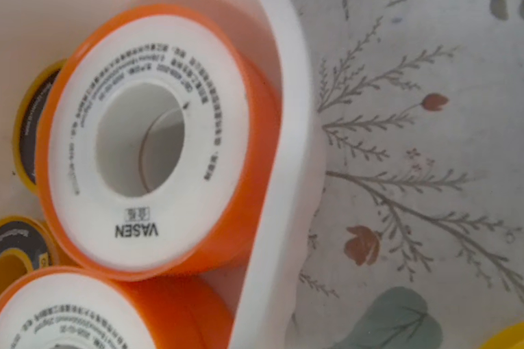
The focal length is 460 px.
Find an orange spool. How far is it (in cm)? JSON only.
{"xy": [161, 115], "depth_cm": 14.1}
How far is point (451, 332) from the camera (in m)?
0.133
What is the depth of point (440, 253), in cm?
13.7
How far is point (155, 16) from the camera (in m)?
0.132
